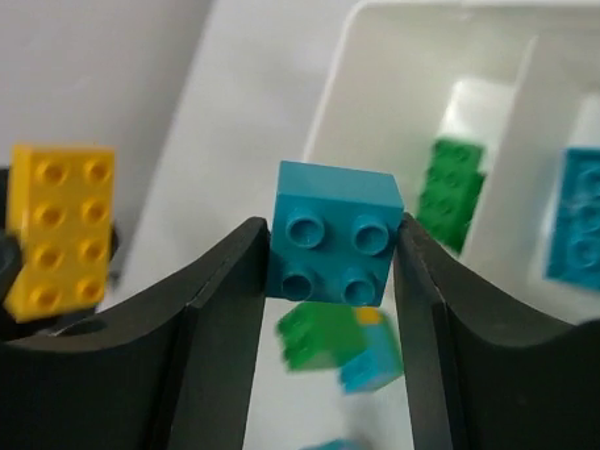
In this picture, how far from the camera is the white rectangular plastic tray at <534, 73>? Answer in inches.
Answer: That's 9.2 inches.
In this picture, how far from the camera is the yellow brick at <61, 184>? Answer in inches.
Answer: That's 7.4 inches.
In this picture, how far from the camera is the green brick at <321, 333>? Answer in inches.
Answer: That's 11.5 inches.
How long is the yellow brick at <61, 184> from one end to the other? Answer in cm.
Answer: About 6.3 centimetres, I think.
